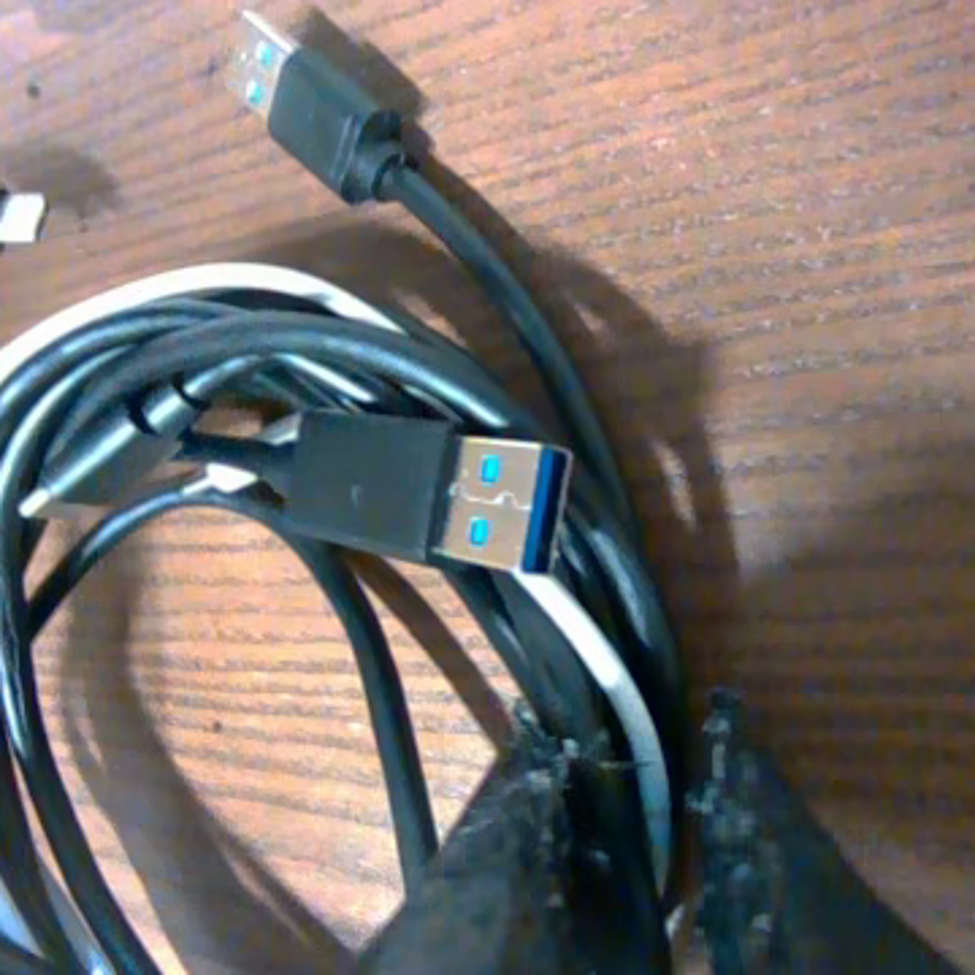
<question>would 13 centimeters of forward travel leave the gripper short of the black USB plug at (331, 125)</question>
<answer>No.</answer>
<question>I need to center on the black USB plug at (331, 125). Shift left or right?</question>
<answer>Left.</answer>
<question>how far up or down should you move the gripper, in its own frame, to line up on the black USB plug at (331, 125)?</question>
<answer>Up 6.6 centimeters.</answer>
